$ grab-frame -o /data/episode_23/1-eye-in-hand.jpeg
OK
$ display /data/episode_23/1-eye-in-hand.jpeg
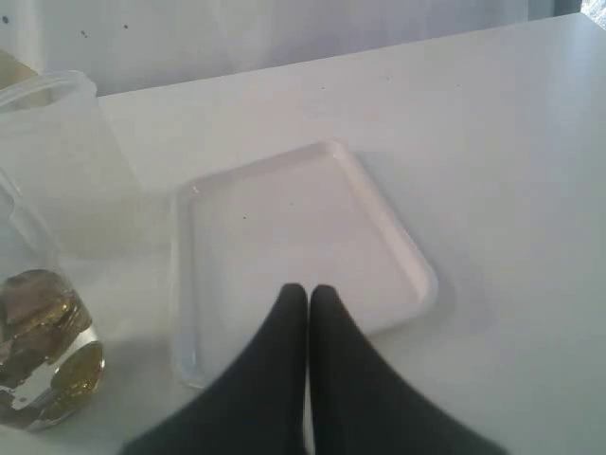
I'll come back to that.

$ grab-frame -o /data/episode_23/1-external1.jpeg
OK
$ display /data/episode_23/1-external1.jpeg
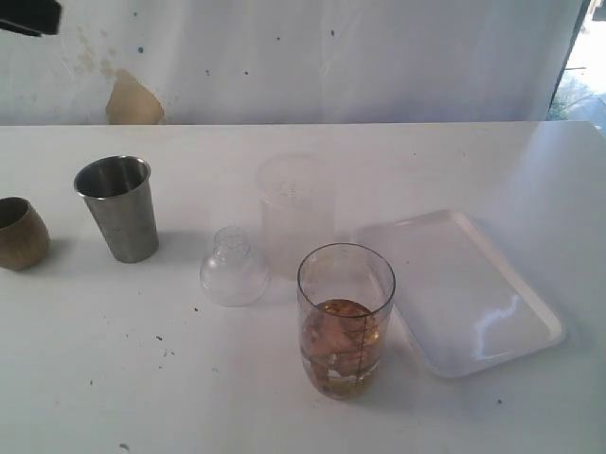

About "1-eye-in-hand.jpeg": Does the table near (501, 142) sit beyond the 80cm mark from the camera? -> no
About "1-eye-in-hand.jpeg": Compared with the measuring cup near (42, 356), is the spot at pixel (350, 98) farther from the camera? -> yes
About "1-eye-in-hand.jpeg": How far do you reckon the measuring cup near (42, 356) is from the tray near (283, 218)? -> 21.4cm
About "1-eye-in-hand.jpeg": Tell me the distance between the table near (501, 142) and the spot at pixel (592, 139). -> 8.0cm
